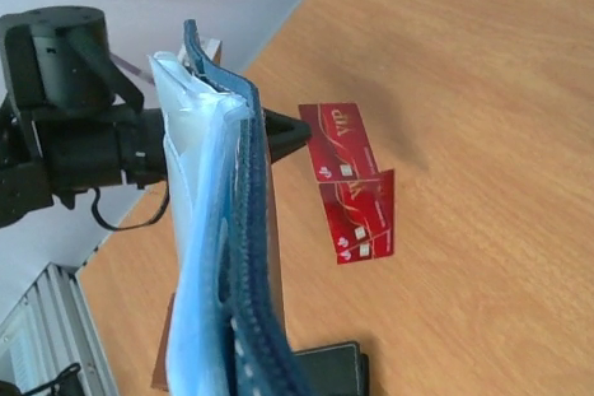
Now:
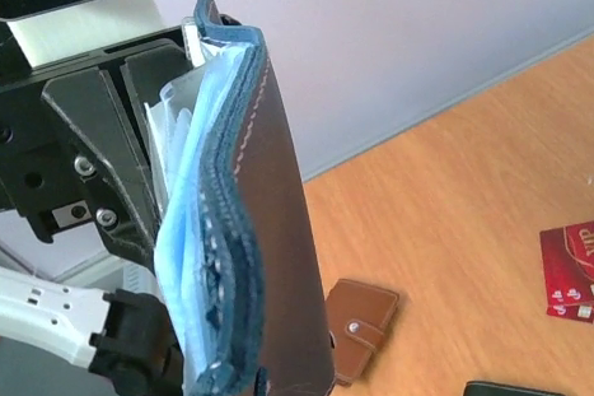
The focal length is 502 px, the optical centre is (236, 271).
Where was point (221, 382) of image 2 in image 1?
moved
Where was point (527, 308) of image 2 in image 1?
[322, 264]
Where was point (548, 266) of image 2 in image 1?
[331, 216]
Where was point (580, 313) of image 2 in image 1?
[362, 253]
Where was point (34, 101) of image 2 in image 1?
moved
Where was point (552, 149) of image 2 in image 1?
[314, 99]
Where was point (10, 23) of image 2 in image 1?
moved
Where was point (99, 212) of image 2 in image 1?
moved
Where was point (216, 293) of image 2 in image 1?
moved
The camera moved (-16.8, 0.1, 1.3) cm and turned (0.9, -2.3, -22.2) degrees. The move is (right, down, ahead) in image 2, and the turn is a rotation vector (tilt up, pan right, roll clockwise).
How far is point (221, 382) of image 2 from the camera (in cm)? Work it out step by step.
Match in image 1: it moved, so can't triangulate
Depth by eye ≈ 6.7 cm
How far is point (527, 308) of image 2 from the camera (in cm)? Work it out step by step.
Match in image 1: (322, 264)
Lens distortion: small
Without the rotation = (322, 264) rotated by (-0.9, 2.3, 22.2) degrees = (337, 309)
Parallax in x = 337 - 527 = -190 px
Pixels from centre = 337 - 236 = 101 px
Depth = (focal length × move right - pixels from centre × move ahead) / parallax = (502 × (-16.8) - 101 × 1.3) / (-190) = (-8433.6 - 131.3) / (-190) = -8564.9 / (-190) = 45.1 cm
